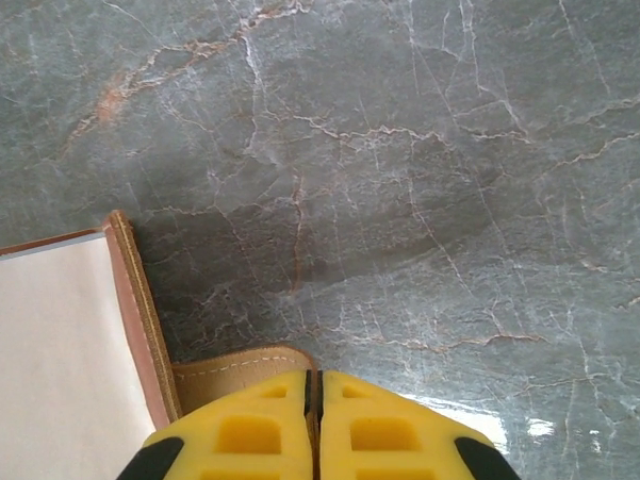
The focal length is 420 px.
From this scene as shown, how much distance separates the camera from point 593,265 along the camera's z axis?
0.399 feet

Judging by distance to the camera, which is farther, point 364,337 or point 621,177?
point 364,337

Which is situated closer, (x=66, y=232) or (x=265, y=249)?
(x=265, y=249)

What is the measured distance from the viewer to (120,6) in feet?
0.500

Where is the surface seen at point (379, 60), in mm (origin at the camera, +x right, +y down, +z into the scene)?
(19, -57, 130)

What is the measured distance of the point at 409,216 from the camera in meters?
0.134

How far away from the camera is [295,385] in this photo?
0.270 feet

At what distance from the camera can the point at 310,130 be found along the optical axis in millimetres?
139

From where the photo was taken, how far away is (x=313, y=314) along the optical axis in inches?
5.87

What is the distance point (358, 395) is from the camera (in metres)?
0.079

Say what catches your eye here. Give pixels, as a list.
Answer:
- pale leaf (59,357)

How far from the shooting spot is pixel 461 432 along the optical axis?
0.213 feet

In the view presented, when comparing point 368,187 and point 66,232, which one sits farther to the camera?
point 66,232

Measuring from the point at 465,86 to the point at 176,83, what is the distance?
0.101 m

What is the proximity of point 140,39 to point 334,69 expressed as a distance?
7.6 cm

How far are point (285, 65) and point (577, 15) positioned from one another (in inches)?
3.39

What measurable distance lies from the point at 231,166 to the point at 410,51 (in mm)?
71

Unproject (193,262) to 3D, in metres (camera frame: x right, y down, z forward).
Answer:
(-0.049, 0.009, 0.160)
